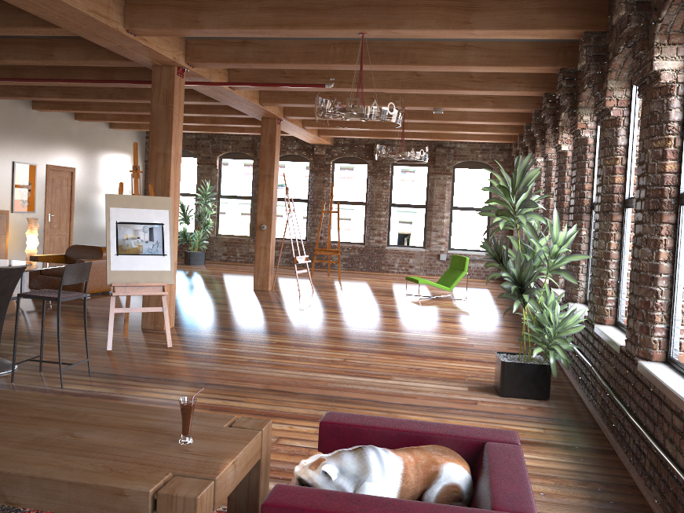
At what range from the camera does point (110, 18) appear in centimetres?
624

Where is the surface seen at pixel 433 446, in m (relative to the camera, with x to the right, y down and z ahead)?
(0.36, 0.75, 2.77)

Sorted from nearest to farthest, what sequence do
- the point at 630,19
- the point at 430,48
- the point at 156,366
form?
the point at 630,19 → the point at 156,366 → the point at 430,48

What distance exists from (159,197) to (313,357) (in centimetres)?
238

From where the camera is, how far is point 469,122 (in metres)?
11.9

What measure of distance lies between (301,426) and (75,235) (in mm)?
11549

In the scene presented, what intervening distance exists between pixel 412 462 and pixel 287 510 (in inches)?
26.3

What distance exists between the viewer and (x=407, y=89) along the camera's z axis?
29.5 ft

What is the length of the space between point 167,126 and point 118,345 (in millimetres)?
2570

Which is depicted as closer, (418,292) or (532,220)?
(532,220)

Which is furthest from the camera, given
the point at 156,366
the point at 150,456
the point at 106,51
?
the point at 106,51

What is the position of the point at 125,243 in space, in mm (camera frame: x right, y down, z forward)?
(-2246, -131, 7187)

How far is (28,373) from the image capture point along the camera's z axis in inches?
233

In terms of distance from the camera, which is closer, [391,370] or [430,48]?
[391,370]

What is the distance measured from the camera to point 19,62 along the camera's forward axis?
8433mm

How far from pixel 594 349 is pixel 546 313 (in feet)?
1.56

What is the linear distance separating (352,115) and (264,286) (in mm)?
6979

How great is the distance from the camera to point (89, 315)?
8.95m

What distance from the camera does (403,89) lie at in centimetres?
897

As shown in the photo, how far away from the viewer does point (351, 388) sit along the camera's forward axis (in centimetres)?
601

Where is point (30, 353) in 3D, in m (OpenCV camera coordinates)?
(-2.97, 0.93, 6.63)

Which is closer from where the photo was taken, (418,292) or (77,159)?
(418,292)

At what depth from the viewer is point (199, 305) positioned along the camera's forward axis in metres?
10.3
